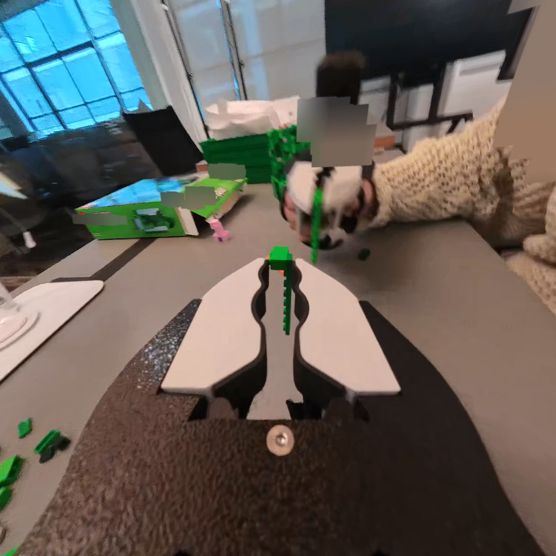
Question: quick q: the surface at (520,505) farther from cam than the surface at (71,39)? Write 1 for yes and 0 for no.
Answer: 0

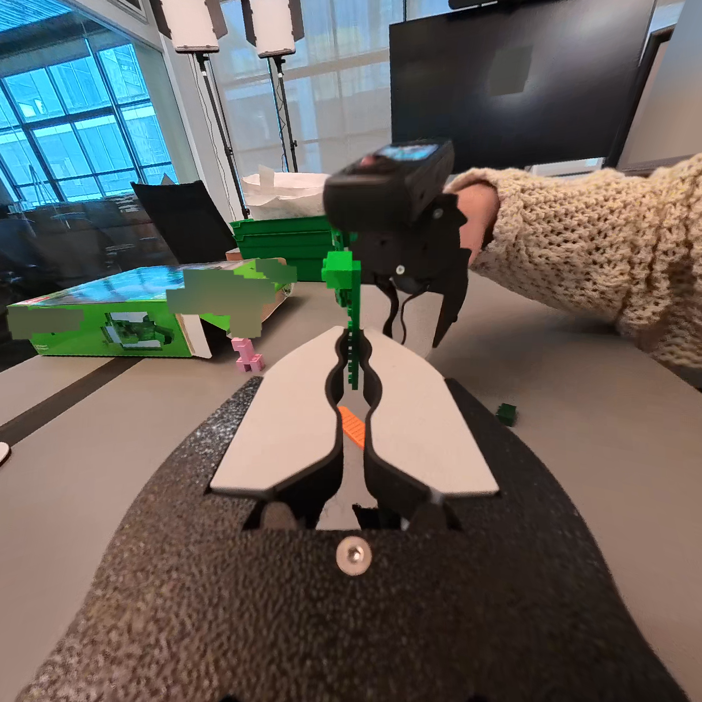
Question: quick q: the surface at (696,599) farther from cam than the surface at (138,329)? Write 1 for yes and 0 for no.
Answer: 0

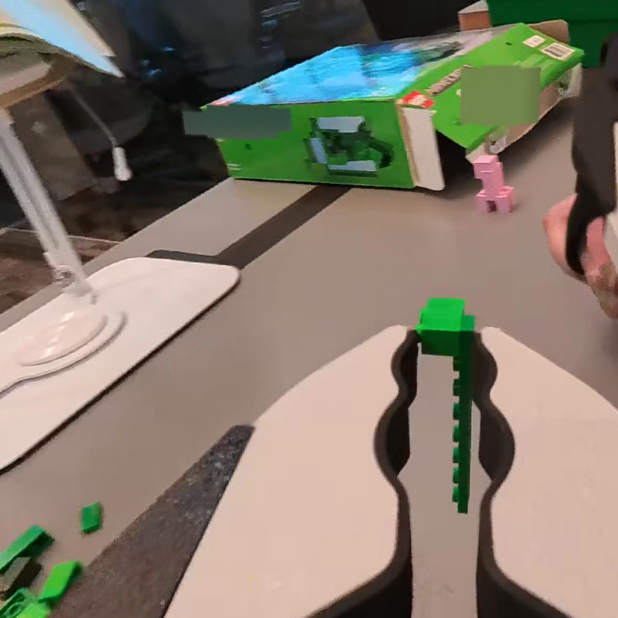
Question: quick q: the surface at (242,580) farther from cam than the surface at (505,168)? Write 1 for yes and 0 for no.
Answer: 0

